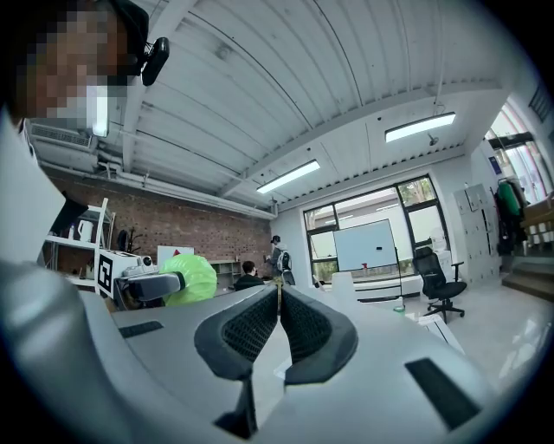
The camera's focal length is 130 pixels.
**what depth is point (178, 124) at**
Approximately 121 cm

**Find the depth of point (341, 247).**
Approximately 265 cm

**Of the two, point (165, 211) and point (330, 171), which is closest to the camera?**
Point (165, 211)

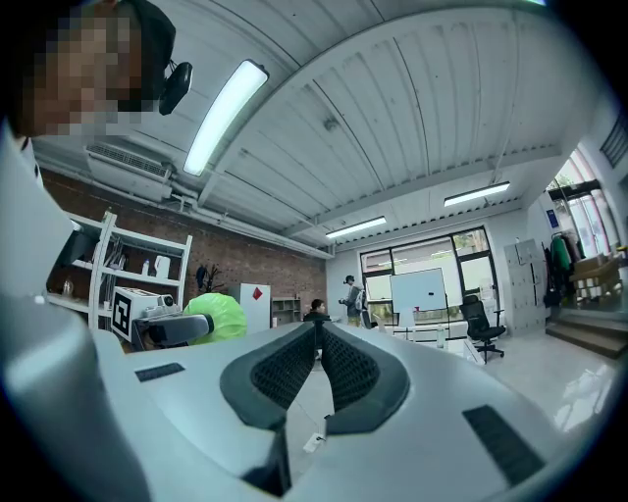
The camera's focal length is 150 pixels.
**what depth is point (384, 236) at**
Approximately 393 cm

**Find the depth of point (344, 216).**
Approximately 261 cm

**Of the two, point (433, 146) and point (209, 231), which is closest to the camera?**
Point (433, 146)

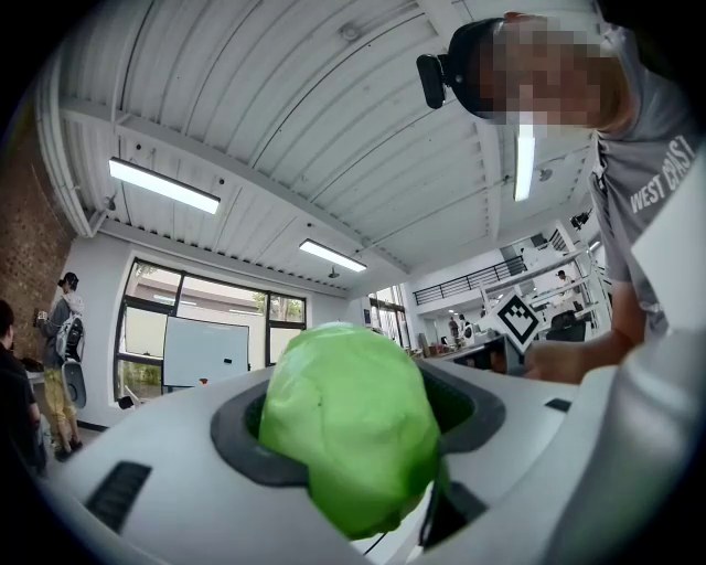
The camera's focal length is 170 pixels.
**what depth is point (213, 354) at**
Approximately 178 cm

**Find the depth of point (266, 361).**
Approximately 286 cm

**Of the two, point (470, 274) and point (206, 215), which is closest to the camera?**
Point (206, 215)

